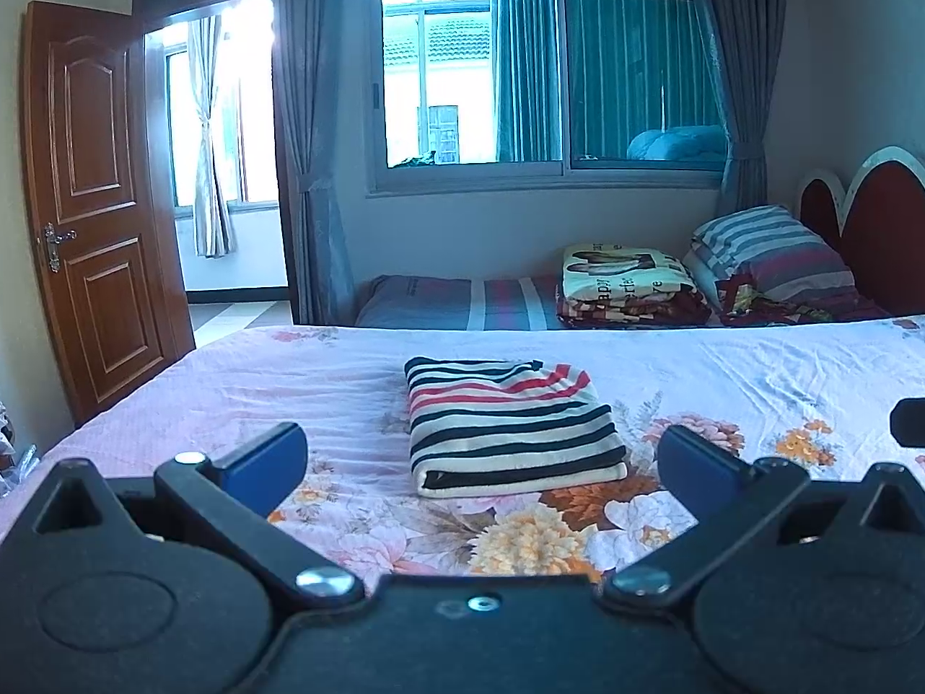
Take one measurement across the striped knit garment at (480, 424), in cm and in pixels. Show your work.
Real size ≈ 19.8 cm
Opposite edges: (411, 429), (610, 416)
Size in pixels = √((610 - 411)² + (429 - 416)²) = 199 px
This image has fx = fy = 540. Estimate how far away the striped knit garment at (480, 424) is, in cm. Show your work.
Distance from the camera = focal length · real size / size in pixels = 540 · 19.8 / 199 = 53.7 cm
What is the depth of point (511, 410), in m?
0.549
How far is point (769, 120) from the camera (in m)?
2.106
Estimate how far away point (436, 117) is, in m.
2.357
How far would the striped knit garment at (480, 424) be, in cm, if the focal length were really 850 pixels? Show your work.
Distance from the camera = focal length · real size / size in pixels = 850 · 19.8 / 199 = 84.6 cm
